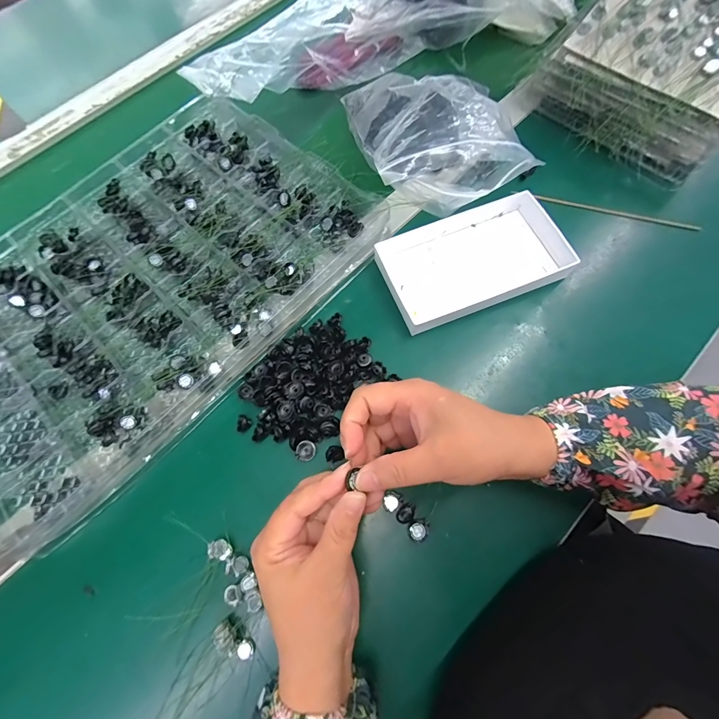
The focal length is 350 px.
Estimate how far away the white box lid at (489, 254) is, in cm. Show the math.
Opposite edges: (389, 289), (557, 226)
Actual span ~ 18.6 cm
Span in pixels = sqrt((557 - 389)**2 + (289 - 226)**2) = 179 px
Depth = focal length * actual span / span in pixels = 350 * 18.6 / 179 = 36.4 cm
